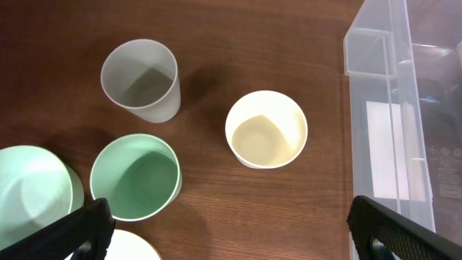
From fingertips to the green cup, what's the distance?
The separation between the fingertips and the green cup measures 22.7 centimetres.
